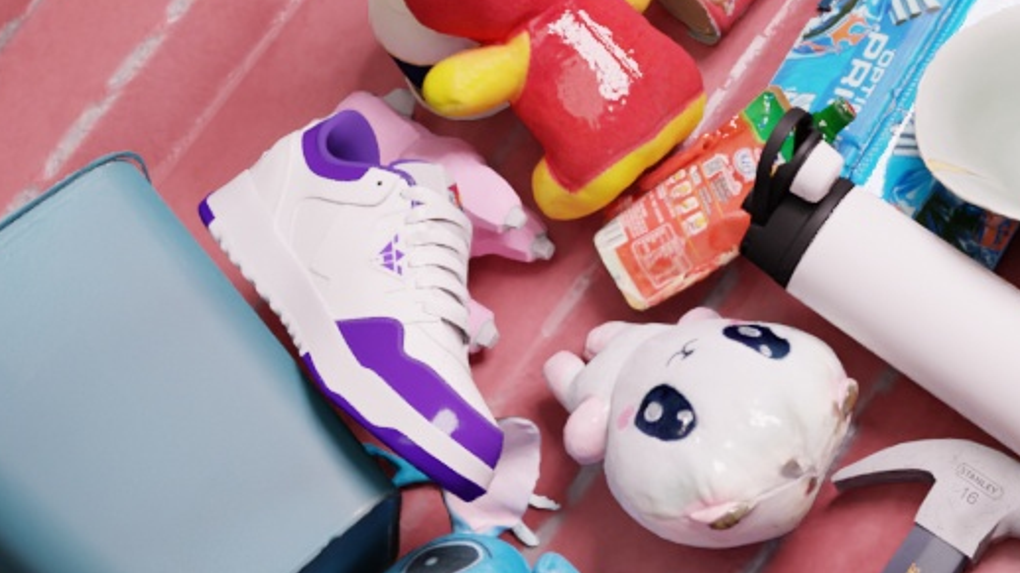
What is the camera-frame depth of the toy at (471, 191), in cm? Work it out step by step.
Edges: (350, 93), (493, 345)
Real span across the line of sight: about 16.1 cm
Apparent span = sqrt((493 - 350)^2 + (345 - 93)^2) = 290 px
Focal length: about 1810 px
Distance = focal length * real span / apparent span = 1810 * 16.1 / 290 = 100.5 cm
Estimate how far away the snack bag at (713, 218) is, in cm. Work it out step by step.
Edges: (613, 283), (847, 102)
Real span across the line of sight: about 15.8 cm
Apparent span = sqrt((847 - 613)^2 + (283 - 102)^2) = 296 px
Distance = focal length * real span / apparent span = 1810 * 15.8 / 296 = 96.6 cm
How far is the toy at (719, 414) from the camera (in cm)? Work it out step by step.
Edges: (548, 388), (858, 388)
Real span across the line of sight: about 15.8 cm
Apparent span = 858 - 548 = 310 px
Distance = focal length * real span / apparent span = 1810 * 15.8 / 310 = 92.3 cm
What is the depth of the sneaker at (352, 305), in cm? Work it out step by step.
Edges: (260, 157), (491, 484)
Real span across the line of sight: about 20.0 cm
Apparent span = sqrt((491 - 260)^2 + (484 - 157)^2) = 400 px
Distance = focal length * real span / apparent span = 1810 * 20.0 / 400 = 90.5 cm
